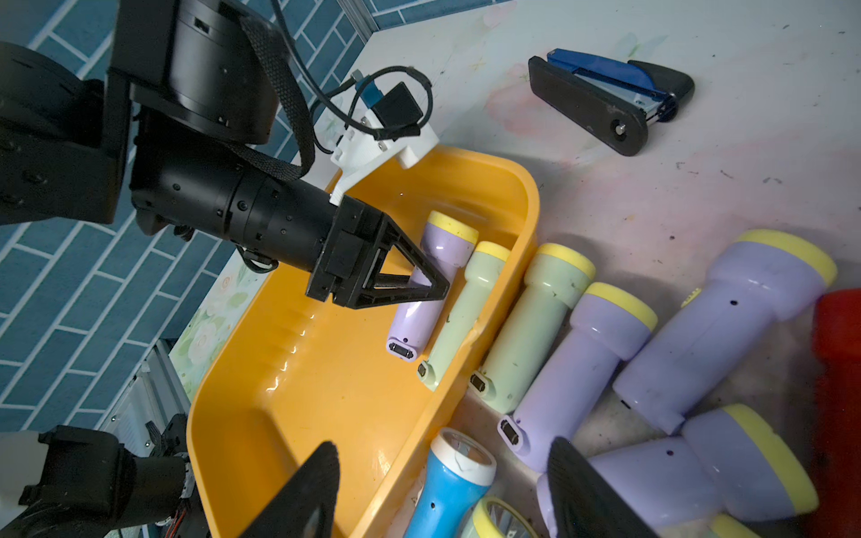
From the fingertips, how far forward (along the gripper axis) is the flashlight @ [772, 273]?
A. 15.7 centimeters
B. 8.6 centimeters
B.
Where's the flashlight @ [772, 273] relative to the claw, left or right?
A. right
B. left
A.
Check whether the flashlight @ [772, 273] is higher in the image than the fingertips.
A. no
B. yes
B.
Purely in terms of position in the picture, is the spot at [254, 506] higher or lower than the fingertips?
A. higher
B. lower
B.
